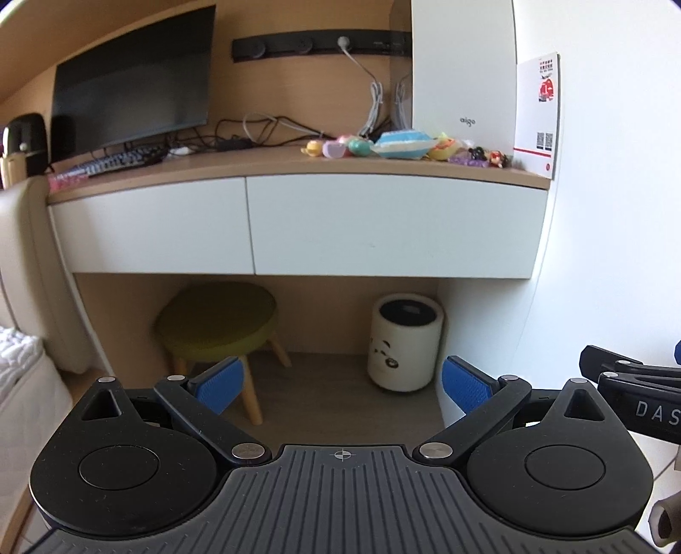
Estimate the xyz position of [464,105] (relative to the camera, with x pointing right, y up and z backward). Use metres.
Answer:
(0.223, 0.318, -0.477)

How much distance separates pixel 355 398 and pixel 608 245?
36.76 inches

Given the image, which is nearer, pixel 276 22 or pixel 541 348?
pixel 541 348

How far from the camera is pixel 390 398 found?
1059 millimetres

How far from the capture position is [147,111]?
736 millimetres

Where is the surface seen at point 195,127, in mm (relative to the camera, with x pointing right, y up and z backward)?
(-454, 493, -854)

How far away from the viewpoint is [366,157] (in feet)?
1.52

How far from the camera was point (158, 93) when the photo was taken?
71.7cm

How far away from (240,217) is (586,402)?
45.8 centimetres

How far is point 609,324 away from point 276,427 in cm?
94.6

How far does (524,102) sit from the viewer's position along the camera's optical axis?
0.43 metres

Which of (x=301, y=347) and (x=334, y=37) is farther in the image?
(x=301, y=347)

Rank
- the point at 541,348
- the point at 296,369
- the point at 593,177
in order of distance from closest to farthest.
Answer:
the point at 593,177 → the point at 541,348 → the point at 296,369

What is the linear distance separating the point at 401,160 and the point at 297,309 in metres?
0.81

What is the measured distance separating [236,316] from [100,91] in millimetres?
903

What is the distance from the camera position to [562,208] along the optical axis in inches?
15.15

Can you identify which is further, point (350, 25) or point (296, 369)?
point (296, 369)

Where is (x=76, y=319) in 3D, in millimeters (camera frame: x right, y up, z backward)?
(-603, -82, -550)

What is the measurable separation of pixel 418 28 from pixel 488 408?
0.59 m

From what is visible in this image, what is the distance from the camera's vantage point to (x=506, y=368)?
563 mm

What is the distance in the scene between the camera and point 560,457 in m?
0.05

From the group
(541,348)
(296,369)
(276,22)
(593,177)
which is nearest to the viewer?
(593,177)

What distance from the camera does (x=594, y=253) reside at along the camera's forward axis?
0.32 metres
